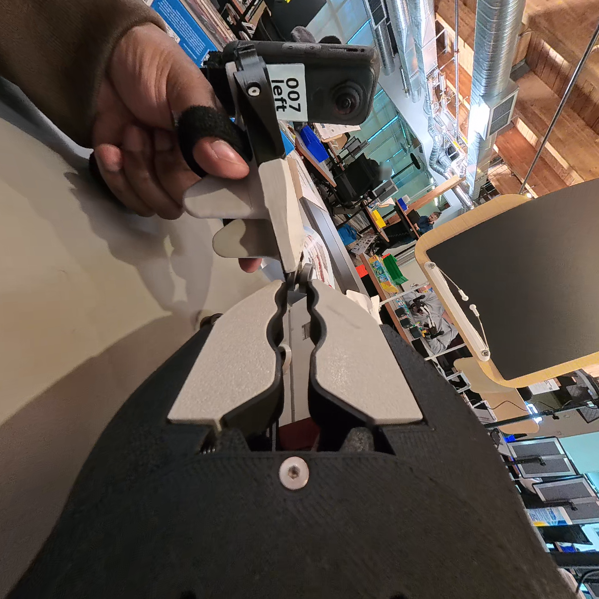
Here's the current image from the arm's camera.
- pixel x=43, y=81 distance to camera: 138 millimetres
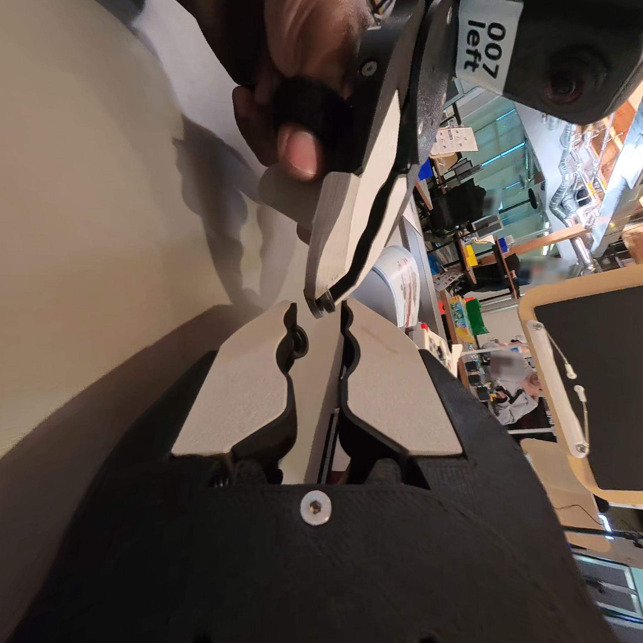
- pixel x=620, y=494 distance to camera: 382 millimetres
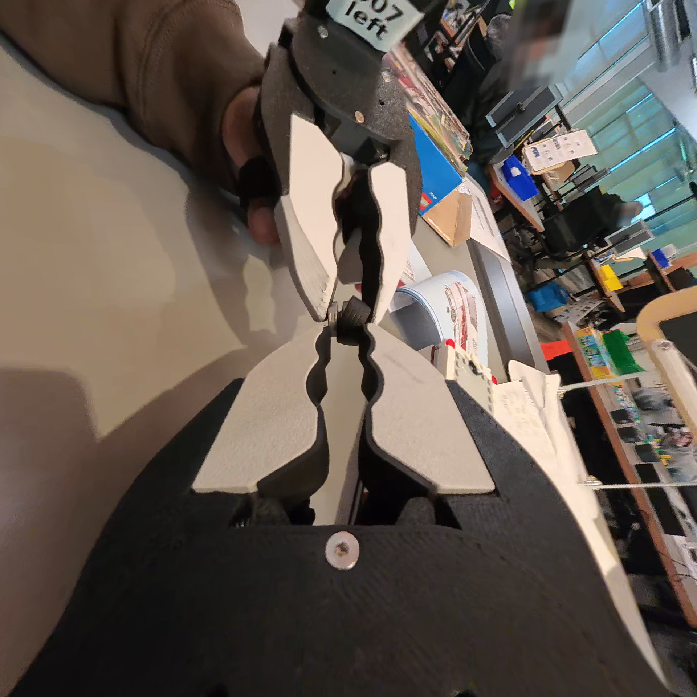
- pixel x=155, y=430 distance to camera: 152 millimetres
